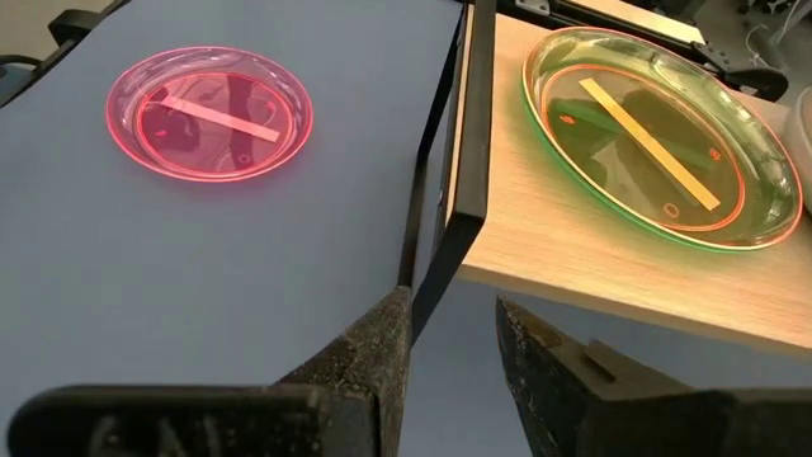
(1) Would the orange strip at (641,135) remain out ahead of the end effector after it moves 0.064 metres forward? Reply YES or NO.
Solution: YES
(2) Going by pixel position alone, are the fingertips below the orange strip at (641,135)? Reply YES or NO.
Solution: YES.
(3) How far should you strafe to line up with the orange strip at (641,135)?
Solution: For the orange strip at (641,135): 11.9 centimetres to the right.
